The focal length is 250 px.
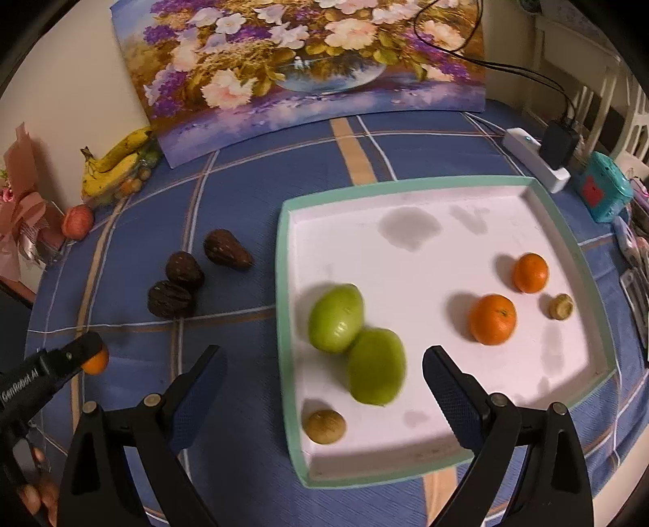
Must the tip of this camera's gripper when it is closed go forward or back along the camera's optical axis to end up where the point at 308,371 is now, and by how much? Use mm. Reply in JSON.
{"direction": "forward", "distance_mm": 48}

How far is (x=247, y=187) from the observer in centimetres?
28.4

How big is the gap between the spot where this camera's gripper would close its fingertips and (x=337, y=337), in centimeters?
2.7

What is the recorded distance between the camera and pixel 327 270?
21.5cm

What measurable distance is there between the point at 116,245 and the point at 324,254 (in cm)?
34.6

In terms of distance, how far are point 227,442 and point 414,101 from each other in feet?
1.673

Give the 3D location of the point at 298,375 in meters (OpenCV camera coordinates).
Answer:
(-0.018, 0.071, 0.174)

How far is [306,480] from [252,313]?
0.467ft

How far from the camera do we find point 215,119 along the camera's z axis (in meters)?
0.314

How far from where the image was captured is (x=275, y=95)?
0.987 feet

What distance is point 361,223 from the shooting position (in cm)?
23.1

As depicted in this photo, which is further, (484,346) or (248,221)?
(248,221)

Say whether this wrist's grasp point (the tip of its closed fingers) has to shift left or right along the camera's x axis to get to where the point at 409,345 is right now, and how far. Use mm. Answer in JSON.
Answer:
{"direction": "right", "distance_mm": 64}

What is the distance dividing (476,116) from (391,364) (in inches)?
17.81

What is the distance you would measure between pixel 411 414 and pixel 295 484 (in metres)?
0.103

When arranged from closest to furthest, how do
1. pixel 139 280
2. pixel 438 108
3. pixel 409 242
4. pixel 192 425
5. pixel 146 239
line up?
pixel 192 425
pixel 409 242
pixel 139 280
pixel 146 239
pixel 438 108

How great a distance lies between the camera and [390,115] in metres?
0.328

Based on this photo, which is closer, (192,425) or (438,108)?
(192,425)

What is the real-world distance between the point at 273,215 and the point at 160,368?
0.199 meters

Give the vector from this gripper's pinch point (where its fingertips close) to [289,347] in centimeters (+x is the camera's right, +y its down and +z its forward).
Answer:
(-2.5, 1.1, 3.7)

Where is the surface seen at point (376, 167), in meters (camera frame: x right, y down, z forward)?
(0.060, -0.127, 0.259)

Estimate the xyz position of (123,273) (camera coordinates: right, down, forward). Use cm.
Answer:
(-27.7, -0.7, 26.3)

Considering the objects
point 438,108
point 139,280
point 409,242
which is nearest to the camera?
point 409,242

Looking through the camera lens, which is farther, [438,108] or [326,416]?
[438,108]

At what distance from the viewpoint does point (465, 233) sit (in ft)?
0.688

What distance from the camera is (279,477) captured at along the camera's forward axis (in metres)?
0.142

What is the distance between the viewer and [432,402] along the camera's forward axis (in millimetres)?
152
